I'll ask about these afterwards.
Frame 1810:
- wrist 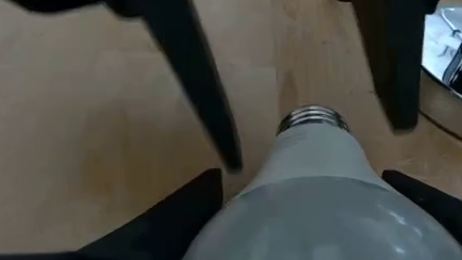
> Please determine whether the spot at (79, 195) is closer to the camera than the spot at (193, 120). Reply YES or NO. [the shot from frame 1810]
YES.
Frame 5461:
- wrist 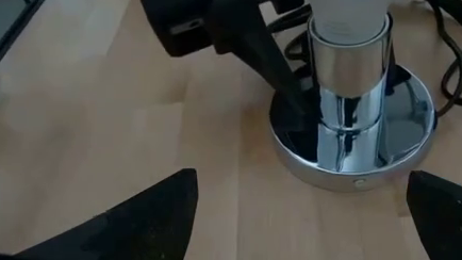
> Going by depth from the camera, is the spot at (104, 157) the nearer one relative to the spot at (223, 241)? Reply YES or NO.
NO.
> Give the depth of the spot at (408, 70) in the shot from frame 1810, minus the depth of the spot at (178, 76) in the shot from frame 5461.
-7.8 inches.
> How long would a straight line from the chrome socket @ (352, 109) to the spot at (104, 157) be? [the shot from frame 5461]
Approx. 6.6 inches.
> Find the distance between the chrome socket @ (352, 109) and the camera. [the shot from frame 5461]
Approx. 7.0 inches.
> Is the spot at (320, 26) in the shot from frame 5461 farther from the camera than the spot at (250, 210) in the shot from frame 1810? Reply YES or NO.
YES.
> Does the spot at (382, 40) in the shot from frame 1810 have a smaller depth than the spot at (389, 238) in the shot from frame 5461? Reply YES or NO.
YES.
